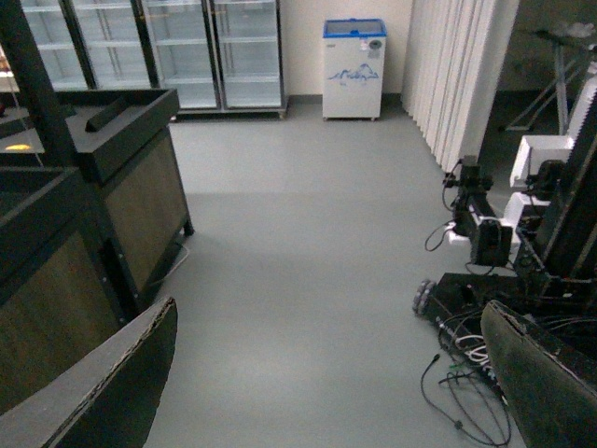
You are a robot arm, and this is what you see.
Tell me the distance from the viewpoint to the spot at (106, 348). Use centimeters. approx. 7.7 centimeters
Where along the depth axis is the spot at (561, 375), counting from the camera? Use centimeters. approx. 7.4 centimeters
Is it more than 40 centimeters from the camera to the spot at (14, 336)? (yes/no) yes
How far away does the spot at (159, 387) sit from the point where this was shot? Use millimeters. approx. 89 millimeters
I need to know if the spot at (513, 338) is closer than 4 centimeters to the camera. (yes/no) no
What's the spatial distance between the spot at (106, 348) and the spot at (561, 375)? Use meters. approx. 0.093 meters
